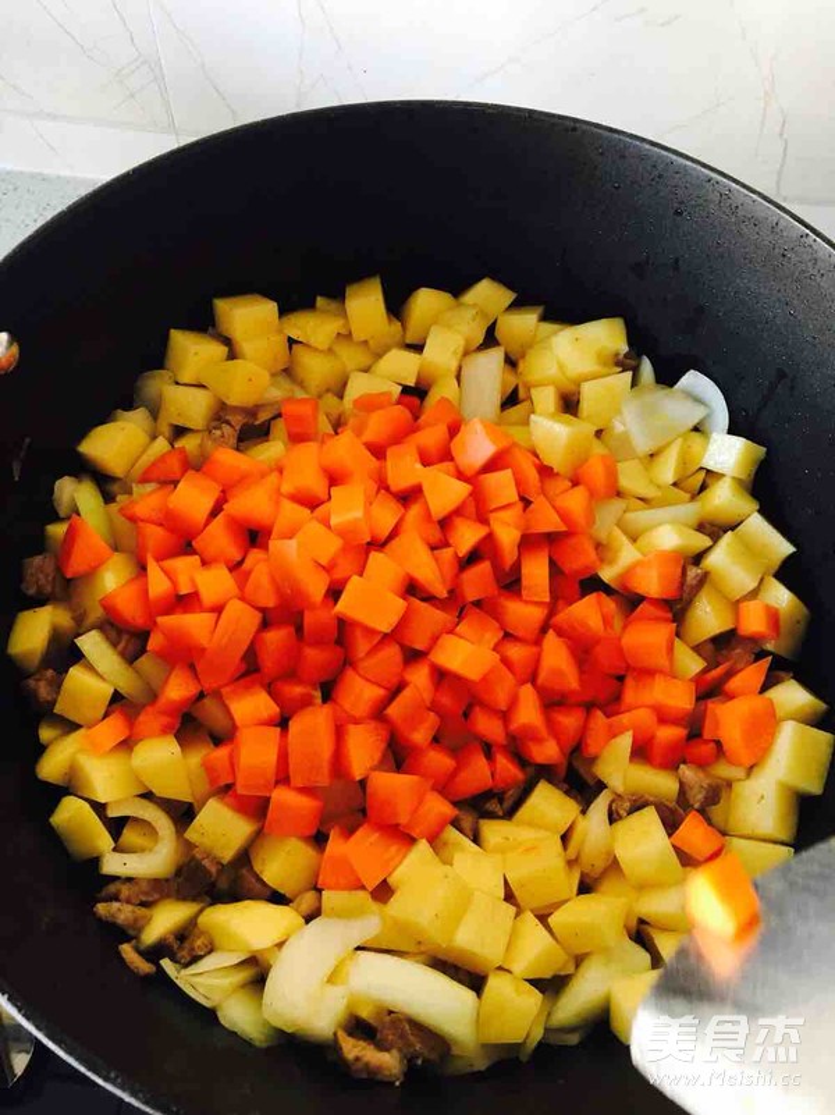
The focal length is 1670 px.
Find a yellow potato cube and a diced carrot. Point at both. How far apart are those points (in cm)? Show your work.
Yellow potato cube: pixel (249, 924), depth: about 43.7 cm
Diced carrot: pixel (721, 898), depth: about 44.0 cm
Difference across the image: about 12.4 cm
Depth difference = 44.0 - 43.7 = 0.3 cm
Straight-line distance = sqrt(difference across the image^2 + depth difference^2) = sqrt(12.4^2 + 0.3^2) = 12.4 cm
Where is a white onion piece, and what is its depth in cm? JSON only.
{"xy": [658, 416], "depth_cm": 51.3}
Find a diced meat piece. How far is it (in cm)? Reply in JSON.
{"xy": [137, 891], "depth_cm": 44.6}
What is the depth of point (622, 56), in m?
0.51
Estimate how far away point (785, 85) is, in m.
0.51
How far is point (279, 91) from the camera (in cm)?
53.3
